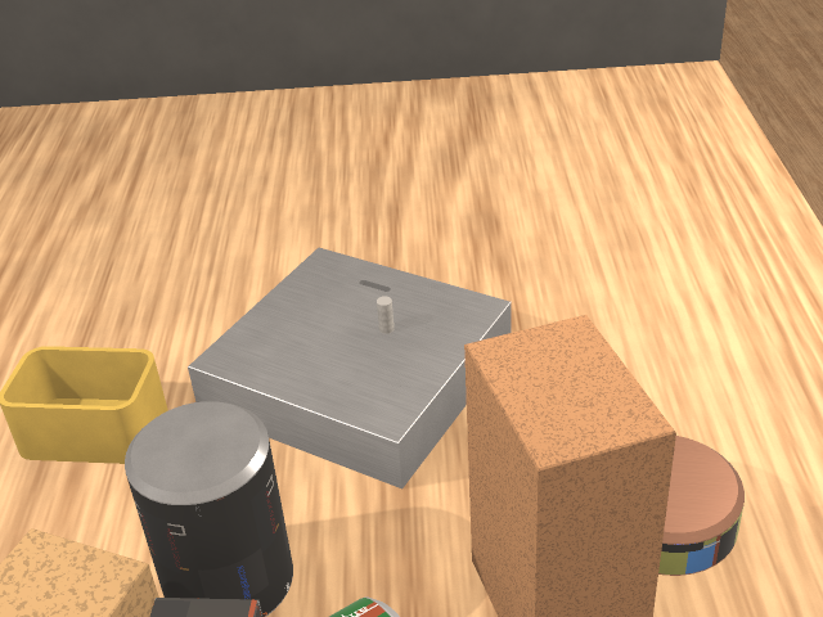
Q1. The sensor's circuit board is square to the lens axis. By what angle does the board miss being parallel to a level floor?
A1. about 53°

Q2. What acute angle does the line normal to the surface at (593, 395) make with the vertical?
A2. about 0°

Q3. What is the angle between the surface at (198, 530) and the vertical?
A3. about 0°

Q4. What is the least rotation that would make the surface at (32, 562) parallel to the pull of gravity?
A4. about 90°

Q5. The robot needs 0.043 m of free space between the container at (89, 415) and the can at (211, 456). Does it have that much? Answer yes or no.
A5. yes

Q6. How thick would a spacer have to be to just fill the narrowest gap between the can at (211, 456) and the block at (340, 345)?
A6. about 0.070 m

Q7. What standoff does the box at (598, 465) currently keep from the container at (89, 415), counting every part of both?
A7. about 0.229 m

